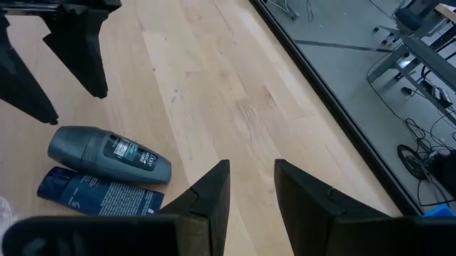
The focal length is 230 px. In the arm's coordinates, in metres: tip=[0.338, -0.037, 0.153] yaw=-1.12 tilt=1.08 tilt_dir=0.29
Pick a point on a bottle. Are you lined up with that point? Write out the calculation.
Bottle: at (95, 195)
Going straight down, the gripper lands at: (192, 247)
Error right in the image ≈ -0.095 m
Error up in the image ≈ 0.029 m
Image right, in the arm's axes = (cos(yaw), sin(yaw)) = (cos(-1.12), sin(-1.12)) = (0.436, -0.900)
Image up, in the arm's axes = (-sin(yaw), cos(yaw)) = (0.900, 0.436)
Move = error right · image right + error up · image up = -0.095 · (0.436, -0.900) + 0.029 · (0.900, 0.436) = (-0.015, 0.098) m
Target = tip + move = (0.338, -0.037) + (-0.015, 0.098) = (0.323, 0.061) m
Length of the move = √((-0.015)² + 0.098²) = 0.099 m
Lined up (within 0.02 m)? 0.099 ≥ 0.02, so no
